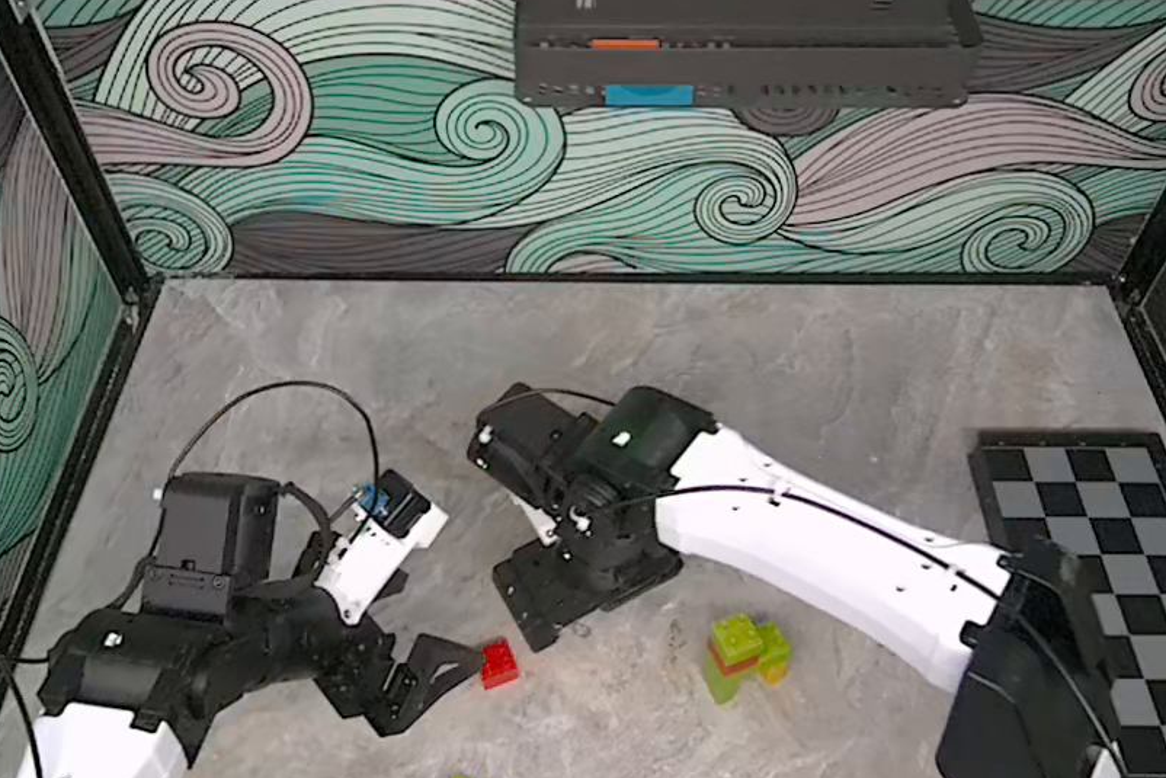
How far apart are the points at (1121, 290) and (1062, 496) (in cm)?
38.4
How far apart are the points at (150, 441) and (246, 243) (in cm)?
27.1
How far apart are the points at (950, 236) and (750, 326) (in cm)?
26.5
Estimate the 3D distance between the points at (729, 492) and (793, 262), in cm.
74.0
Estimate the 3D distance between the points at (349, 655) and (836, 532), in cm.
32.0
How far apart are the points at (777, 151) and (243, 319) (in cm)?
62.7
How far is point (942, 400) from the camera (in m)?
1.125
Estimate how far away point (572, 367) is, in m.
1.145
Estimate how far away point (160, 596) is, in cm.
58.8
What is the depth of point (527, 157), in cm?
115.8
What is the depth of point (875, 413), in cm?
111.8
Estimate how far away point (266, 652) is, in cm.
62.6
